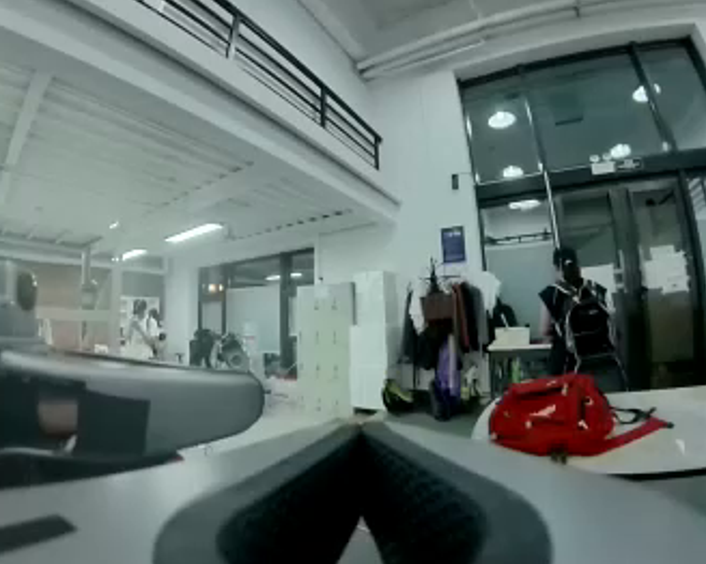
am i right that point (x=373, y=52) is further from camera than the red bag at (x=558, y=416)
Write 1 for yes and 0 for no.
1

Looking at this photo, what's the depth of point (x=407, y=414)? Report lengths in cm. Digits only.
329.8

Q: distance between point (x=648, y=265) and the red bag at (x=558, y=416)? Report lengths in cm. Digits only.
338.0

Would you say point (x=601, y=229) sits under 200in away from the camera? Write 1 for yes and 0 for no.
1

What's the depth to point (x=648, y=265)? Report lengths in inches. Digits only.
112.0

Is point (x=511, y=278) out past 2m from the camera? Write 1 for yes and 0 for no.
1

